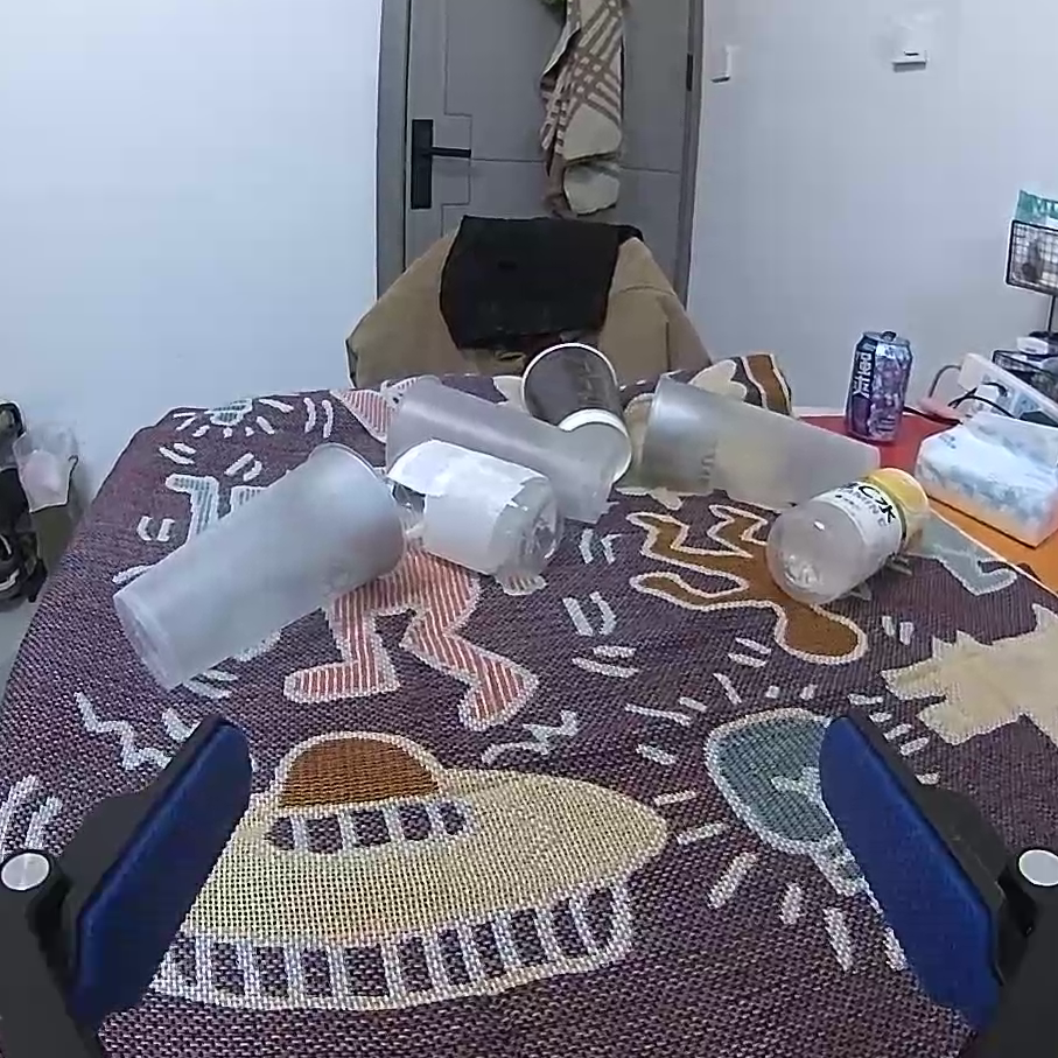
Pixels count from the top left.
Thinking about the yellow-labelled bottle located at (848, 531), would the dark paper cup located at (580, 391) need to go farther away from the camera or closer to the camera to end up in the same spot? closer
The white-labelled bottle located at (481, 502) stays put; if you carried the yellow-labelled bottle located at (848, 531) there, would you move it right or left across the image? left
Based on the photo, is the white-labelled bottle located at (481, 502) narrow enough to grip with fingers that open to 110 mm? yes
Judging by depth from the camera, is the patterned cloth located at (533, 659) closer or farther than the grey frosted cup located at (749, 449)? closer
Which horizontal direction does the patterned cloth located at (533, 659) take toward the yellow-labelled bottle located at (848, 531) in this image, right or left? right
